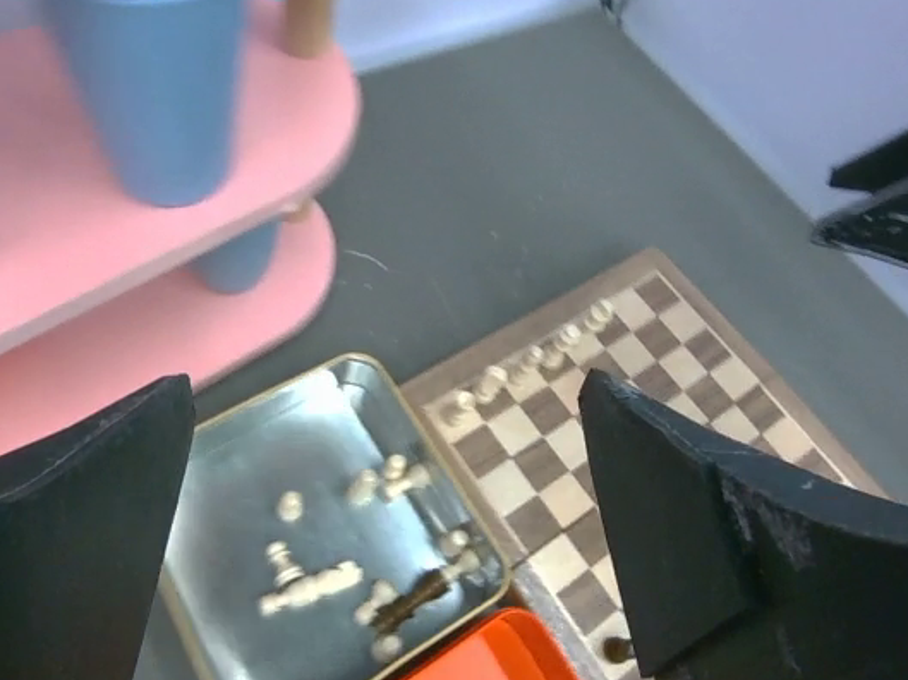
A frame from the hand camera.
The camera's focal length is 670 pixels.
To line up with the orange tray at (505, 668), the gripper must shift right.
The gripper's remaining advance to be level with the orange tray at (505, 668) is 16 mm.
